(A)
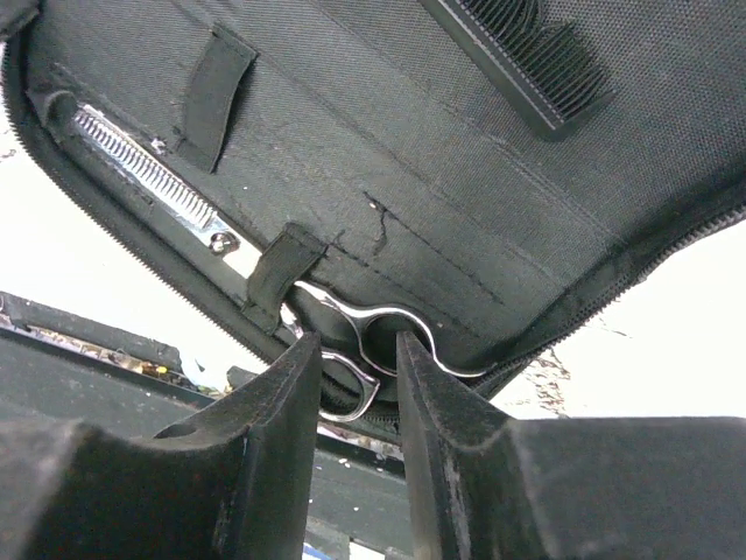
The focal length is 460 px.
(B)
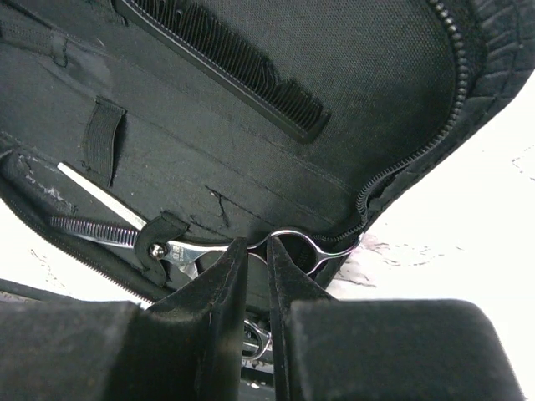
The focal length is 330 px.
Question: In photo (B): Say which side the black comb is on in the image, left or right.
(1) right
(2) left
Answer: (2)

